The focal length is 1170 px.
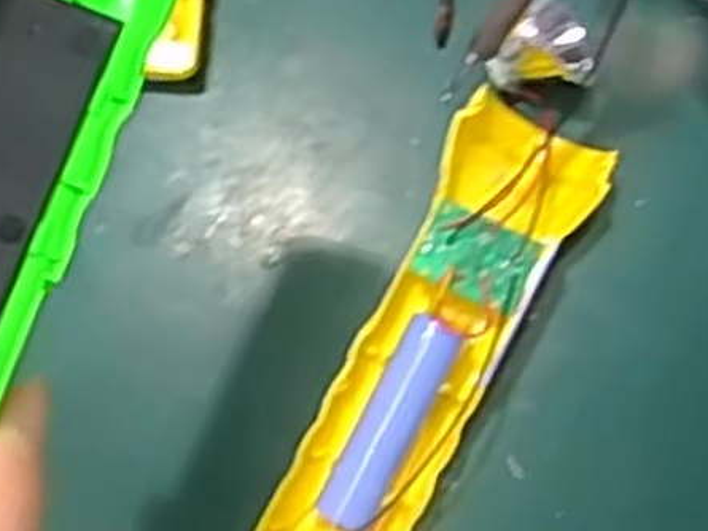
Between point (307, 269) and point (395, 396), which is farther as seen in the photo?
point (307, 269)

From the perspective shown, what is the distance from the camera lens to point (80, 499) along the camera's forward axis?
0.392 metres

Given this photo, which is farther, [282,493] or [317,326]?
[317,326]

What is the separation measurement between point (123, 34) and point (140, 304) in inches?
6.78

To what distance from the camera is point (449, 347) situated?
14.11 inches

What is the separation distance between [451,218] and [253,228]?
0.239ft

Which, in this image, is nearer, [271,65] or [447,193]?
[447,193]

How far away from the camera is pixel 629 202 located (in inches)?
15.44

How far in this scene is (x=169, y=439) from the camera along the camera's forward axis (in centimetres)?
40.1

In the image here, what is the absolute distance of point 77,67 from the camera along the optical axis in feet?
0.797

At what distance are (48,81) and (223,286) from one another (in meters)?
0.170

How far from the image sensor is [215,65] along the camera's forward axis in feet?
1.352

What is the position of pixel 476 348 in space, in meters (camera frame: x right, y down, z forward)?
(0.039, 0.026, 0.372)

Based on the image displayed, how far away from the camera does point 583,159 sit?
384mm

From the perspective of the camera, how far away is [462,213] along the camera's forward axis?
36.5 cm

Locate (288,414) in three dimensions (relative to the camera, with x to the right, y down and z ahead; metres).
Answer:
(-0.021, 0.050, 0.409)

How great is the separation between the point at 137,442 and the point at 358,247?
0.095m

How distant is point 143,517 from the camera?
1.298 ft

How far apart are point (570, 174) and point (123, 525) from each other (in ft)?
0.599

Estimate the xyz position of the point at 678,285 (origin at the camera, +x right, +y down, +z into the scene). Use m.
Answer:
(0.110, 0.007, 0.390)

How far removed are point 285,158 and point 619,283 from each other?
0.121 m
